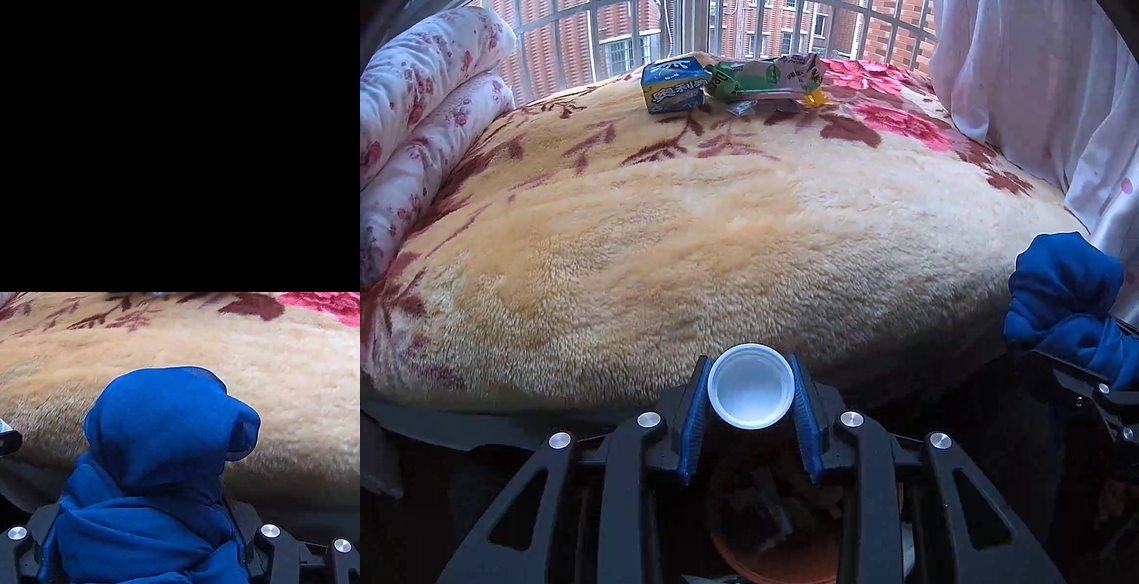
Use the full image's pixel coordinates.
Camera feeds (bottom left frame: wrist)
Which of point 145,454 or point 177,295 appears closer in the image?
point 145,454

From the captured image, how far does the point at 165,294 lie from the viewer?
1.255 ft

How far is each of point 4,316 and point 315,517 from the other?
664 millimetres

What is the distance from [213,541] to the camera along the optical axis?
0.254ft

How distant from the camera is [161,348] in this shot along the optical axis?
0.770ft

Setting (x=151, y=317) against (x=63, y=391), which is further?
(x=151, y=317)

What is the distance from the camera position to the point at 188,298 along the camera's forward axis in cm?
37.2

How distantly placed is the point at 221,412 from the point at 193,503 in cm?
2.8

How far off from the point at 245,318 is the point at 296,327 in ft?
0.242

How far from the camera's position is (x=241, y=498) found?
182 millimetres

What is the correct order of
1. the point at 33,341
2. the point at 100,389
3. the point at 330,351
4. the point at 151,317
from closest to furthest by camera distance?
the point at 100,389 → the point at 330,351 → the point at 33,341 → the point at 151,317

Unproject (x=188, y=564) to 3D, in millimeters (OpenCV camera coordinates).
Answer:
(3, 36, 68)

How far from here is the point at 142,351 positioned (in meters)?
0.235

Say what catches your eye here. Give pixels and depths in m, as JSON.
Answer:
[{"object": "bundled blue cloth", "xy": [155, 488], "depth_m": 0.076}]

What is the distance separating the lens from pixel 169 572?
6.5 cm

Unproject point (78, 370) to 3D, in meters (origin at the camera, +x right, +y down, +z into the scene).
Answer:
(-0.095, -0.064, 0.226)

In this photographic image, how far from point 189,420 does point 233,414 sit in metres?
0.014

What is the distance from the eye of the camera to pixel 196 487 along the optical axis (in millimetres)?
80
